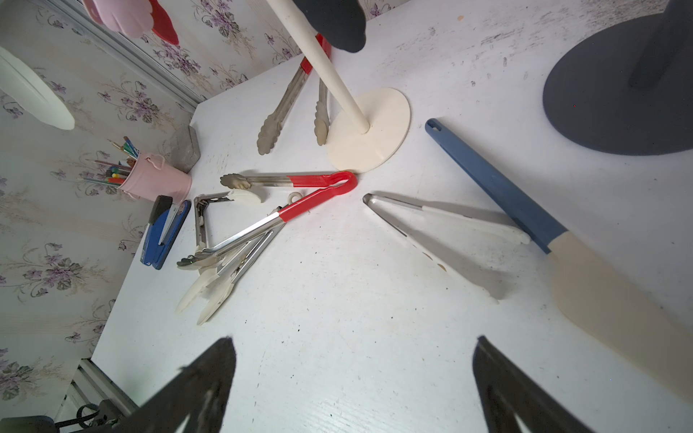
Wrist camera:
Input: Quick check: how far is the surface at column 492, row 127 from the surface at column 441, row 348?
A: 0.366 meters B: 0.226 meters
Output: B
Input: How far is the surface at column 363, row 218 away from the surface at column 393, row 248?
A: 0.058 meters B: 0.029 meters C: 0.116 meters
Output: A
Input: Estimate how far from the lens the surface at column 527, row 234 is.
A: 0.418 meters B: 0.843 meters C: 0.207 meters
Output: C
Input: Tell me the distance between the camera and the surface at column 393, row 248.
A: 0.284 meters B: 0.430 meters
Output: A
